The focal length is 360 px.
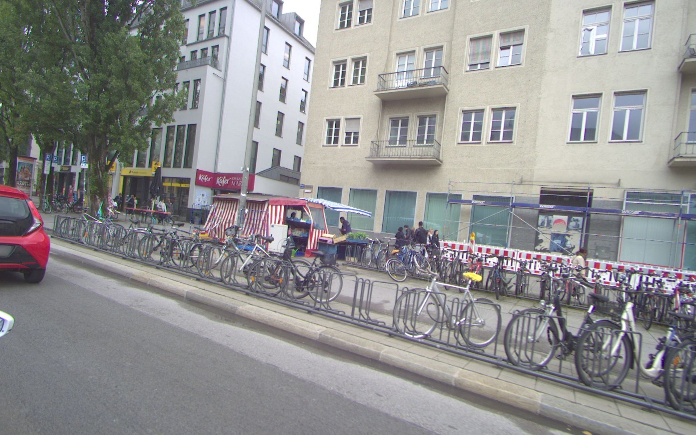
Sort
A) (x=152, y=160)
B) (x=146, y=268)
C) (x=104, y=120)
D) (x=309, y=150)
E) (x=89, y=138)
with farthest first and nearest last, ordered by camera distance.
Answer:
(x=152, y=160), (x=309, y=150), (x=89, y=138), (x=104, y=120), (x=146, y=268)

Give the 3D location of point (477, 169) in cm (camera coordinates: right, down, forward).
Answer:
(684, -300, 1917)

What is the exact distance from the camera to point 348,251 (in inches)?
604

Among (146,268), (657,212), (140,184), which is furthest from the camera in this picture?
(140,184)

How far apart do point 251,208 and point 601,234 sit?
15.5 meters

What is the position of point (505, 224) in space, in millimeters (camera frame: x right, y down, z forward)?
(8112, -156, 18588)

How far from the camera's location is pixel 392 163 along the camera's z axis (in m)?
21.8

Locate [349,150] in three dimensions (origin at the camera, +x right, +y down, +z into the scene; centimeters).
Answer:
(-1, -484, 2351)

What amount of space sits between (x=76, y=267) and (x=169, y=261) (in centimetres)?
177

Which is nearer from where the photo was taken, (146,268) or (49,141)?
(146,268)

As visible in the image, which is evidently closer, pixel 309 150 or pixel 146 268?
pixel 146 268

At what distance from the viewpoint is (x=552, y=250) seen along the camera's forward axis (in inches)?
676

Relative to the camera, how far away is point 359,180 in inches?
906

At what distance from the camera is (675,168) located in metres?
15.0

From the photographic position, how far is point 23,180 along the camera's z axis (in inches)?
1279

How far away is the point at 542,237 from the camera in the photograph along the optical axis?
57.1 feet

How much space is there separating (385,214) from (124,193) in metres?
27.8

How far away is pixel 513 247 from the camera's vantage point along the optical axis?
18033 millimetres

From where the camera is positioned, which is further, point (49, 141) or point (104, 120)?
point (49, 141)

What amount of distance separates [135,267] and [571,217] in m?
17.7

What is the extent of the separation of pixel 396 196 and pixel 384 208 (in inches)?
42.1

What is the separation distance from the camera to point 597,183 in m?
16.4

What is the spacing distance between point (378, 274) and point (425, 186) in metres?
10.6
